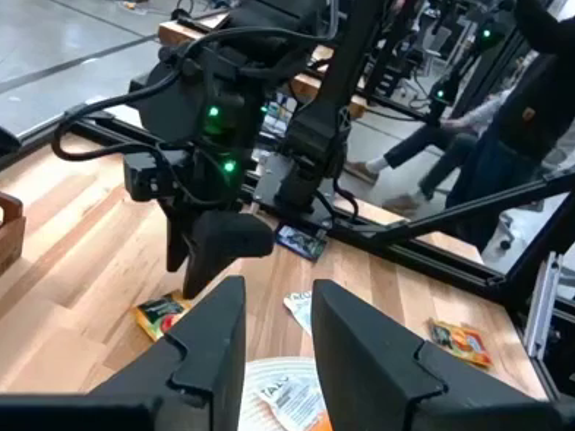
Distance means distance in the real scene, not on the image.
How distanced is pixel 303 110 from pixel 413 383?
2.028 ft

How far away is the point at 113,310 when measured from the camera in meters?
0.438

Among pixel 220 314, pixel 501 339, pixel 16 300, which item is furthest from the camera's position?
pixel 501 339

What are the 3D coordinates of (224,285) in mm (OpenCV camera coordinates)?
(-13, 15, 98)

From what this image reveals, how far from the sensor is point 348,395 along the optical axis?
0.081 metres

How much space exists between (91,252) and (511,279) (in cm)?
59.5

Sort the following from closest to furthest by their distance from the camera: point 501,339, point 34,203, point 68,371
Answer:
point 68,371 → point 34,203 → point 501,339

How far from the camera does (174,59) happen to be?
0.358m

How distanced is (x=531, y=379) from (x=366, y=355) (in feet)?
2.112

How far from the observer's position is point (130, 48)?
150.81 inches

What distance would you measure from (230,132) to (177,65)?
0.228 feet

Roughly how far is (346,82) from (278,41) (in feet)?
0.809

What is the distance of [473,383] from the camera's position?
0.208 feet

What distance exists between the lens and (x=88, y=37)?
3728 mm

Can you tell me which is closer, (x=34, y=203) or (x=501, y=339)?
(x=34, y=203)

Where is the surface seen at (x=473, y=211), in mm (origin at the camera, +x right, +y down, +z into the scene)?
(256, -6, 683)

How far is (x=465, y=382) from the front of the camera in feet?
0.209

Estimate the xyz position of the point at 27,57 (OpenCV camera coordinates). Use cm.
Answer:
(-171.9, -104.4, 297.3)

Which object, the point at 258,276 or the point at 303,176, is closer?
the point at 258,276

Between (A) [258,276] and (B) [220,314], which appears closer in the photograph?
(B) [220,314]

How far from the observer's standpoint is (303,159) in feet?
2.268

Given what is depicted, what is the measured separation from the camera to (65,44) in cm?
340.6

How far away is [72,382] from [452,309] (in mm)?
520
